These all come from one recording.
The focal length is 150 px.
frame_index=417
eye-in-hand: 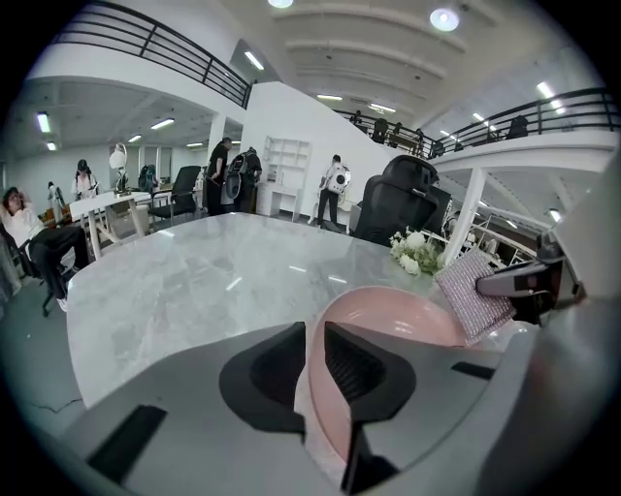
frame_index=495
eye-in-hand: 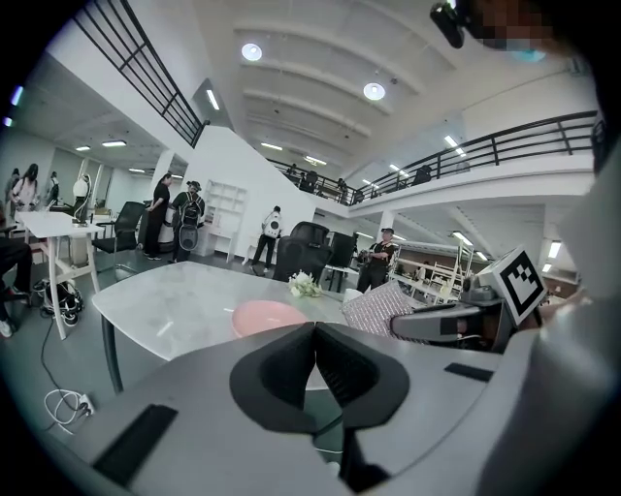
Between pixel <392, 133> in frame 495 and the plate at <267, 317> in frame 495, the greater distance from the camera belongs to pixel <392, 133> in frame 495.
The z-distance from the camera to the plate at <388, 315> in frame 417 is 8.1 inches.
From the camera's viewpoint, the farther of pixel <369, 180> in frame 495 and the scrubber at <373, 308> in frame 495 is pixel <369, 180> in frame 495.
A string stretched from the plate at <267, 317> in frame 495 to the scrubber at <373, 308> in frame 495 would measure 16.6 inches.
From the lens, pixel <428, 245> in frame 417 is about 16.2 inches away.
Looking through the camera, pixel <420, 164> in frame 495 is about 126.8 inches away.
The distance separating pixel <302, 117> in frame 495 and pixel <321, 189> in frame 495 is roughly 111.8 inches.
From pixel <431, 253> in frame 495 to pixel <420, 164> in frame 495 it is 99.5 inches.
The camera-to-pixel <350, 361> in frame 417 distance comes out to 2.5 inches.
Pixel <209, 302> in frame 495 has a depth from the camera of 17.7 inches.
